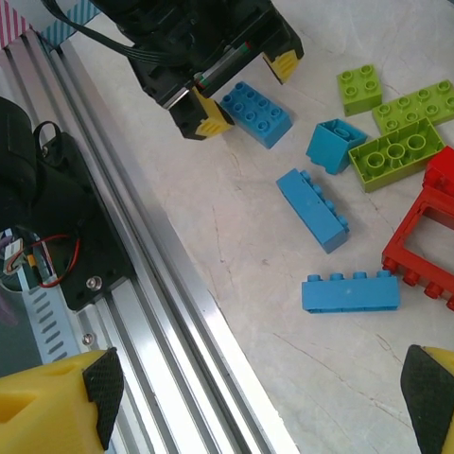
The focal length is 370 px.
(1) which way from the gripper is the blue four-stud lego near <350, 292> in the image, left or right?
[A] left [B] right
Solution: [B] right
(2) Imagine sliding the aluminium rail near <176, 312> to where the blue four-stud lego near <350, 292> is: how far left/right, up/down and forward/back does it go, by the camera's axes?
[A] 132 mm right; 30 mm down; 72 mm back [B] 132 mm left; 30 mm down; 72 mm back [C] 132 mm right; 30 mm up; 72 mm back [D] 132 mm left; 30 mm up; 72 mm back
Solution: [C] 132 mm right; 30 mm up; 72 mm back
